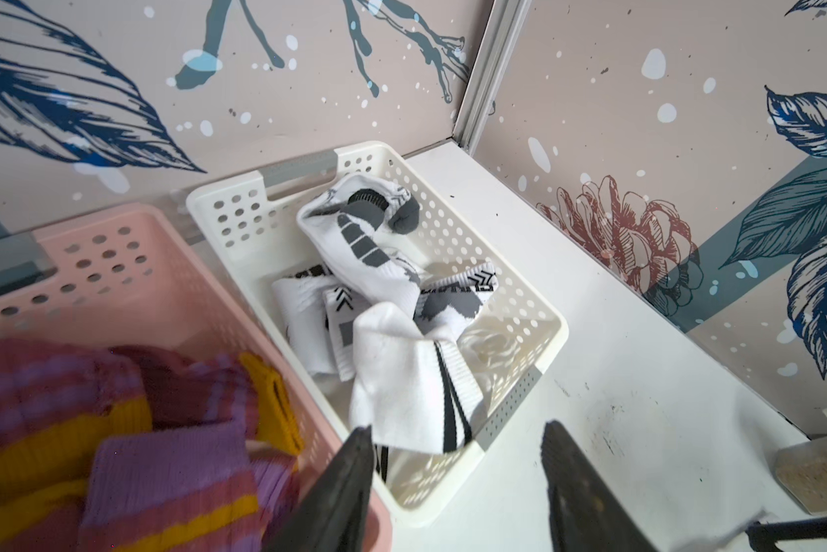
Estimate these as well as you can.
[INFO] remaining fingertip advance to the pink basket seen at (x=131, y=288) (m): 0.18
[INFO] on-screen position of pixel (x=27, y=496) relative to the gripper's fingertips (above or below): below
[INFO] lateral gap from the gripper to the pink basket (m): 0.27 to the left
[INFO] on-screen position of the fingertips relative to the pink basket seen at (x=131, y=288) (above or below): below
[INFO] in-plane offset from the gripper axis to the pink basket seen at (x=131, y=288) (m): 0.27 to the left, 0.07 down
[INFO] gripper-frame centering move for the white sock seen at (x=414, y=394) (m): 0.03 to the left, 0.09 down
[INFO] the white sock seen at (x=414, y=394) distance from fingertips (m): 0.14
